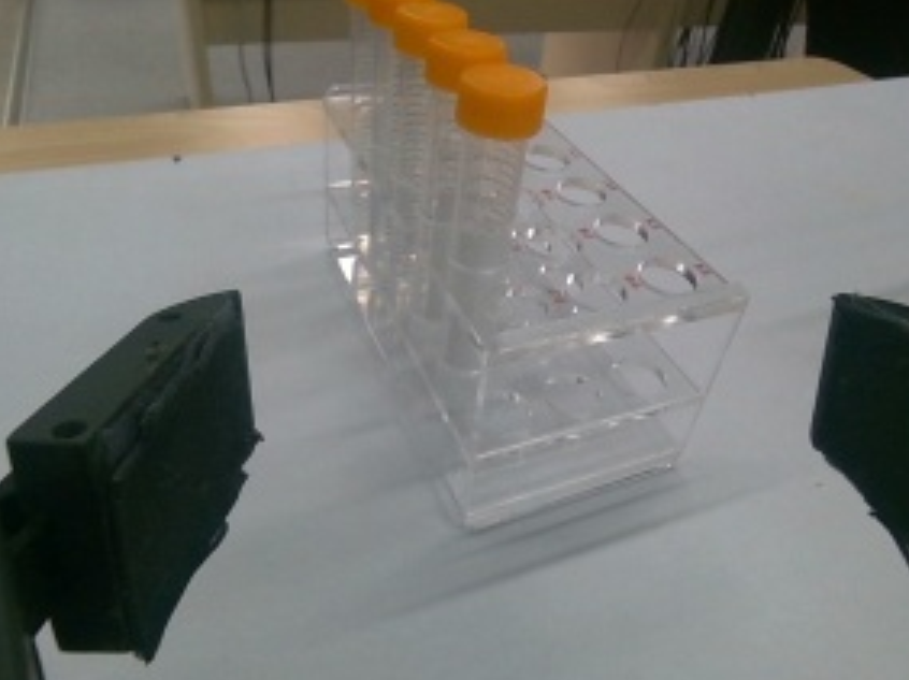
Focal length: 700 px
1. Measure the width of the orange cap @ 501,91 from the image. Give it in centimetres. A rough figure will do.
Somewhere near 2 centimetres.
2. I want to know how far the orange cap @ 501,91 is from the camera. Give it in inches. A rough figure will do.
6 inches from the camera.
